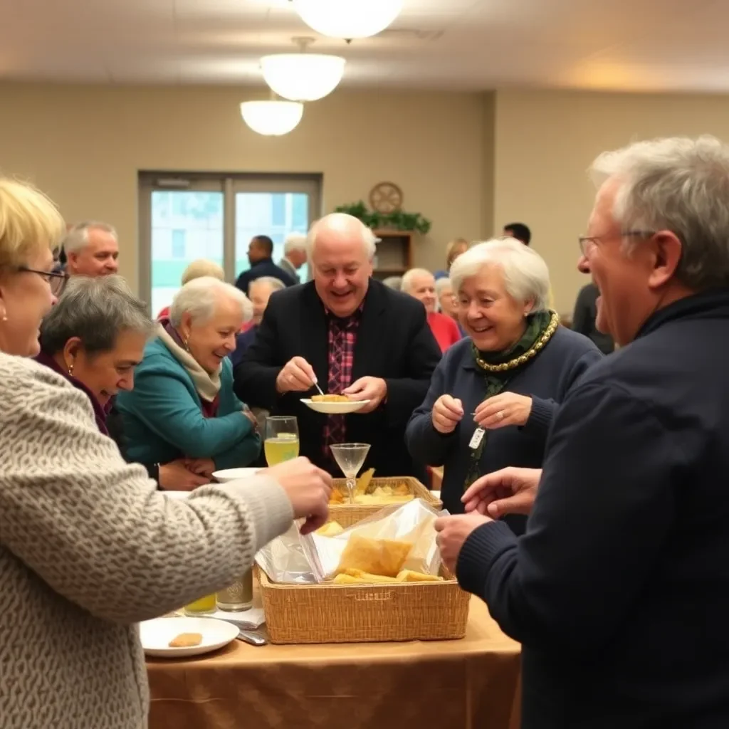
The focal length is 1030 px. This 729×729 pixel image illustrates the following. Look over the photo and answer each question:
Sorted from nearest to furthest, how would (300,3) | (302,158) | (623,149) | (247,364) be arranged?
(623,149)
(247,364)
(300,3)
(302,158)

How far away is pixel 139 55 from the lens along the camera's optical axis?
8.14 m

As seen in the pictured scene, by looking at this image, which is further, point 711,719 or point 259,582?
point 259,582

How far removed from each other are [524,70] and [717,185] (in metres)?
7.83

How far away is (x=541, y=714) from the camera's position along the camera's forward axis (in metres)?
1.41

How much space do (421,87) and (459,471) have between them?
7689 millimetres

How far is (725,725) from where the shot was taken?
4.19 feet

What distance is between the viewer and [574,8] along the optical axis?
21.3ft

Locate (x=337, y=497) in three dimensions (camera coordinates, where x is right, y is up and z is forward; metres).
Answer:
(-0.07, -0.34, 2.66)

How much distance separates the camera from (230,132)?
9.92m

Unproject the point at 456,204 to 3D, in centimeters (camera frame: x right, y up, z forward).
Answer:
(92, 159, 1027)

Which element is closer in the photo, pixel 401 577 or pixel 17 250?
pixel 17 250

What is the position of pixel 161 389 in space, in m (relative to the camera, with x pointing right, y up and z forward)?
(-0.58, -0.07, 2.97)

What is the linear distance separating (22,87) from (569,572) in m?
9.46

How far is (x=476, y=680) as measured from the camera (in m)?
1.87

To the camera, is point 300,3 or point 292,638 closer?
point 292,638

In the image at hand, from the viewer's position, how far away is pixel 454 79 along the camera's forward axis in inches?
366

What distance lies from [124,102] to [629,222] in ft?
29.8

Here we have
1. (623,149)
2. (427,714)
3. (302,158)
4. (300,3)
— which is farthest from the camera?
(302,158)

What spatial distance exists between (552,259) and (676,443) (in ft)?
29.3

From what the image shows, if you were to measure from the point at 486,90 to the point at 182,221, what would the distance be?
3.23m

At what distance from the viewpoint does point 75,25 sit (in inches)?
276

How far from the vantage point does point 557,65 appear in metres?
8.51
